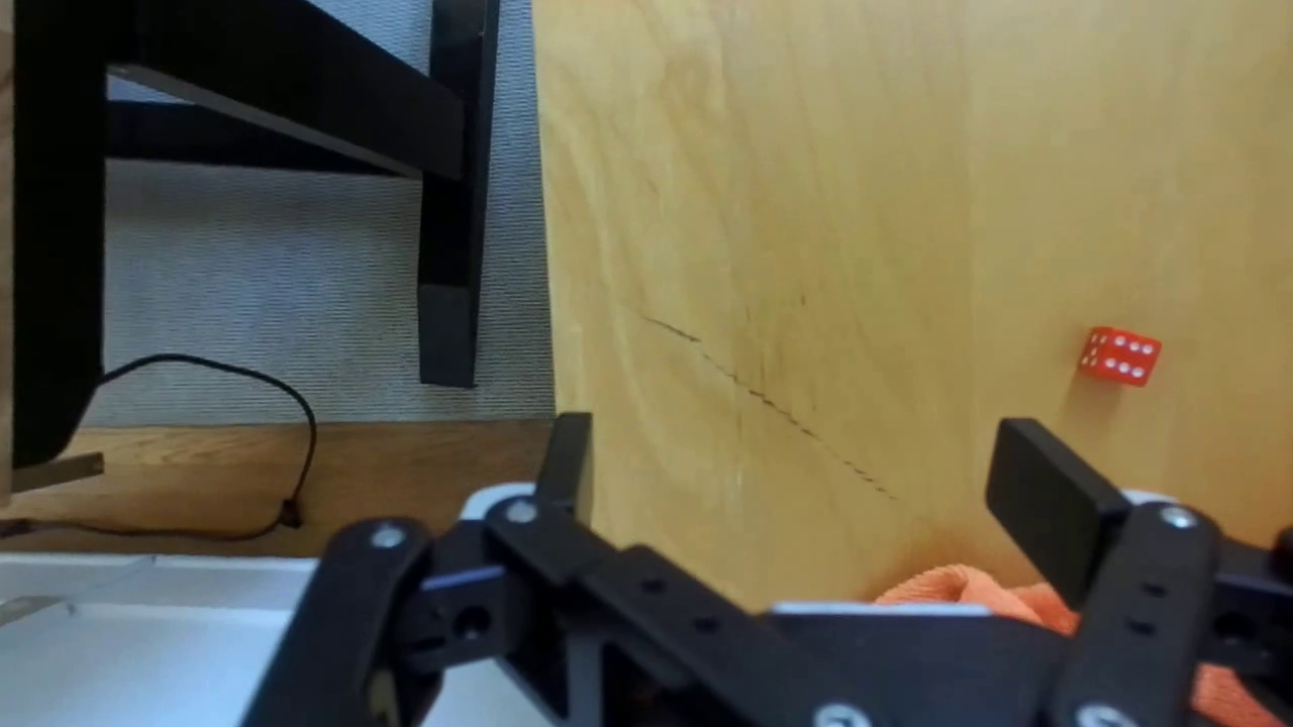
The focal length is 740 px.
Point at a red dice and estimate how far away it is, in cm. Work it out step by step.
Pixel: (1121, 355)
Opposite edges: (1111, 382), (1127, 330)
Apparent size = sqrt((1127 - 1111)^2 + (382 - 330)^2) = 54 px
Physical size ≈ 1.7 cm
Distance = focal length * physical size / apparent size = 740 * 1.7 / 54 = 23.3 cm
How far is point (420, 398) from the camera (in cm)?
111.2
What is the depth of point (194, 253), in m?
1.14
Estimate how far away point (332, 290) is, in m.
1.12
